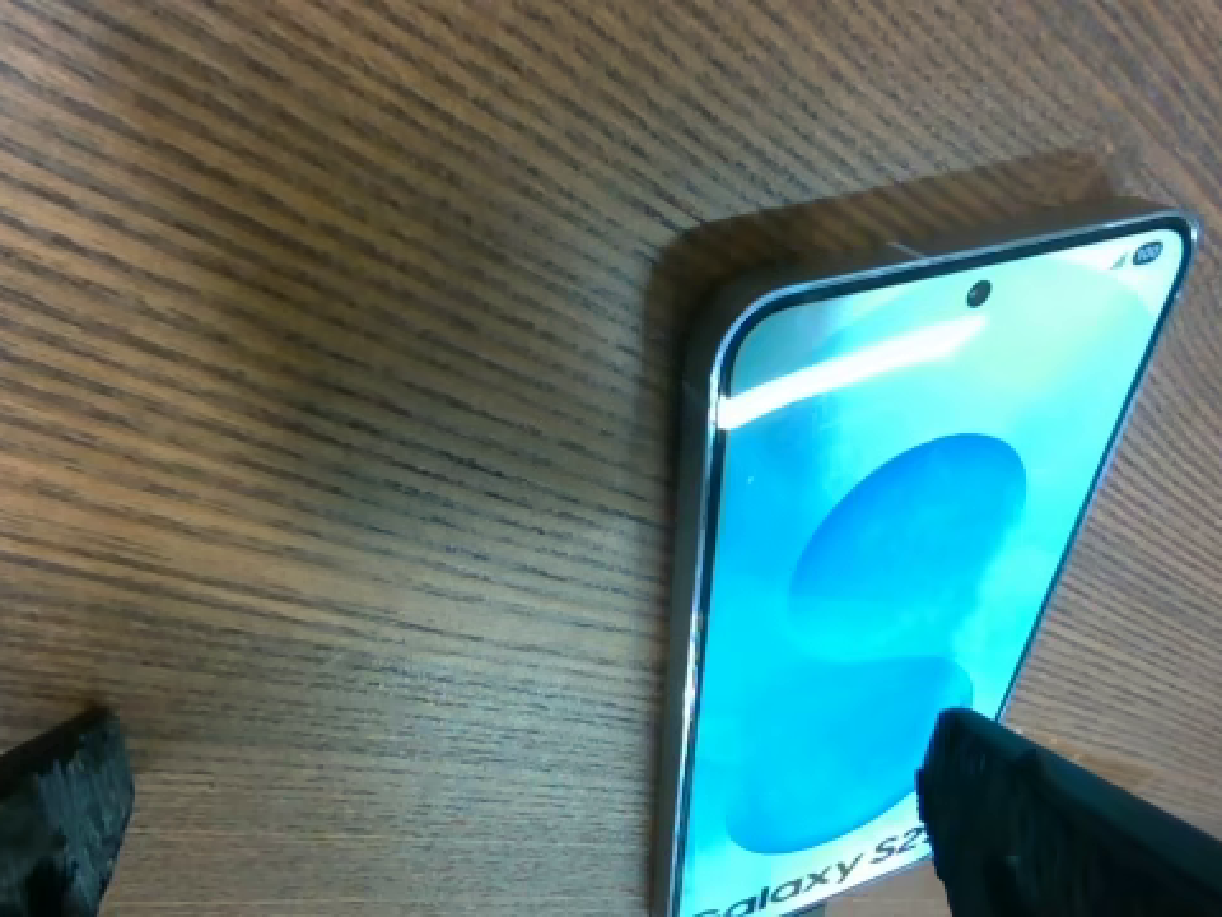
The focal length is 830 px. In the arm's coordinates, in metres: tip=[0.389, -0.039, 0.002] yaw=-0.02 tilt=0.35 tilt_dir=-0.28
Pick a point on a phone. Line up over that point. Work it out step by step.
Phone: at (915, 380)
Spot straight below the gripper: (476, 645)
Error right in the picture ≈ 0.055 m
Error up in the picture ≈ 0.034 m
Picture right, in the arm's axes = (cos(yaw), sin(yaw)) = (cos(-0.02), sin(-0.02)) = (1.000, -0.020)
Picture up, in the arm's axes = (-sin(yaw), cos(yaw)) = (0.020, 1.000)
Move = error right × picture right + error up × picture up = 0.055 × (1.000, -0.020) + 0.034 × (0.020, 1.000) = (0.056, 0.033) m
Target = tip + move = (0.389, -0.039) + (0.056, 0.033) = (0.445, -0.006) m
Distance to move = √(0.056² + 0.033²) = 0.065 m
Lined up before moving (within 0.02 m)? 0.065 ≥ 0.02, so no
